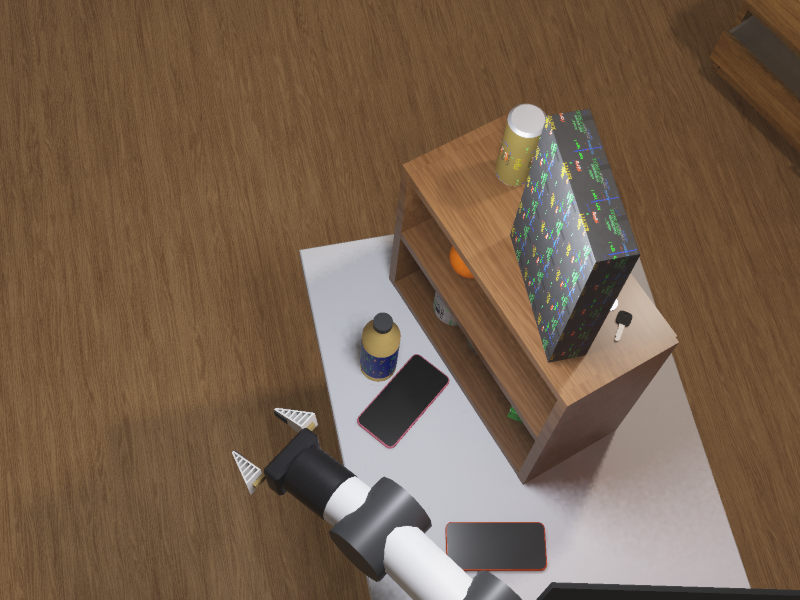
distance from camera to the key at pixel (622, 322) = 5.1ft
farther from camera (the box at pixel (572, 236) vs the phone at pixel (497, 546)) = the phone
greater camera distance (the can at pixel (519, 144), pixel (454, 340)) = pixel (454, 340)
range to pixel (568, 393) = 5.0ft
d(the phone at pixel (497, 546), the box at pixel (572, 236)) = 2.1ft
